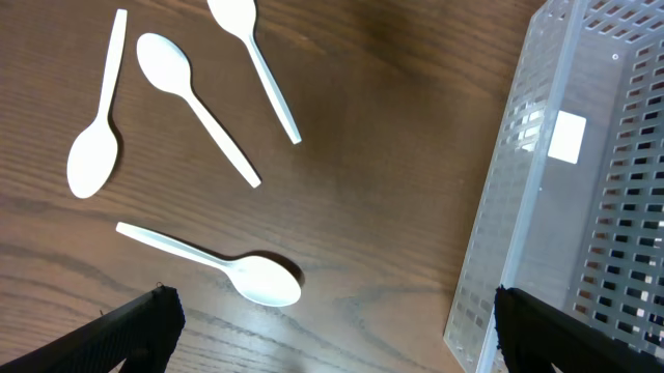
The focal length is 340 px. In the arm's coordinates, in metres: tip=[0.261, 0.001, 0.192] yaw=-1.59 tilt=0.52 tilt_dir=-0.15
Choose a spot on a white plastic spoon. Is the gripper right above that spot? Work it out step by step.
White plastic spoon: pixel (93, 153)
Where the gripper would land: (315, 239)
Error right in the picture ≈ -0.188 m
Error up in the picture ≈ 0.070 m
Picture right, in the arm's axes = (cos(yaw), sin(yaw)) = (cos(-1.59), sin(-1.59)) = (-0.019, -1.000)
Picture up, in the arm's axes = (-sin(yaw), cos(yaw)) = (1.000, -0.019)
Move = error right * picture right + error up * picture up = -0.188 * (-0.019, -1.000) + 0.070 * (1.000, -0.019) = (0.074, 0.187) m
New position = tip + move = (0.261, 0.001) + (0.074, 0.187) = (0.335, 0.188) m
Length of the move = sqrt(0.074^2 + 0.187^2) = 0.201 m
Lined up (within 0.02 m)? 0.201 >= 0.02, so no
